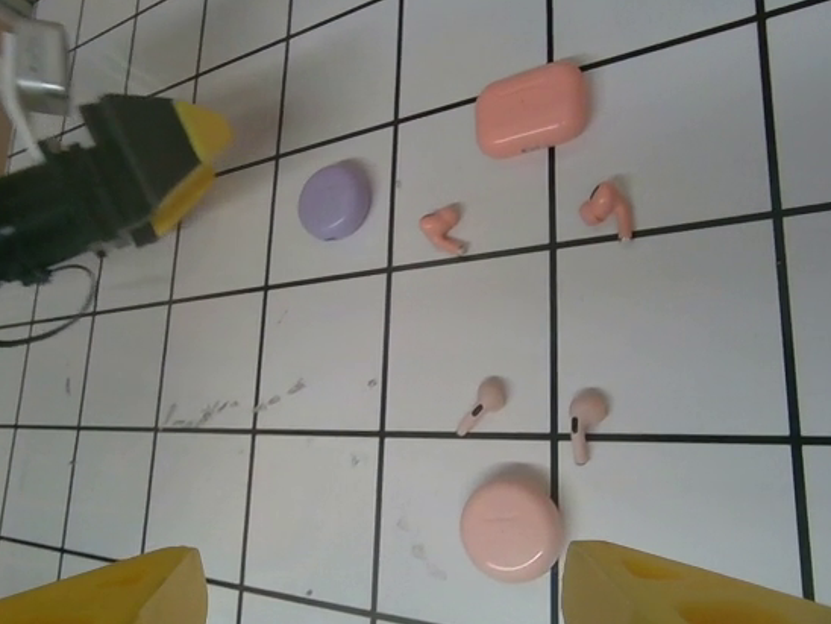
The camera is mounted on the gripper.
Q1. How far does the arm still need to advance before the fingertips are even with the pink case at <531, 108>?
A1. Around 273 mm to go.

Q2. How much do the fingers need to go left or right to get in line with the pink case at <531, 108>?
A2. Roughly 83 mm right for the pink case at <531, 108>.

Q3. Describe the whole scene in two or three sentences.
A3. Small earbuds and smooth, rounded cases in pink and purple are spread out on a white surface marked with a grid of dark lines. A dark robot arm or gripper with yellow tips reaches in from the left. Two yellow gripper fingers show at the bottom edge of the view.

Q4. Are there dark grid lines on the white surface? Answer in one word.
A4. Yes

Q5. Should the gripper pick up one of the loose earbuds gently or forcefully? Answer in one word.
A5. Gently

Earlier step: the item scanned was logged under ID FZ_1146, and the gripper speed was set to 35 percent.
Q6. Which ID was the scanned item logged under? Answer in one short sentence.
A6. The scanned item was logged under ID FZ_1146.

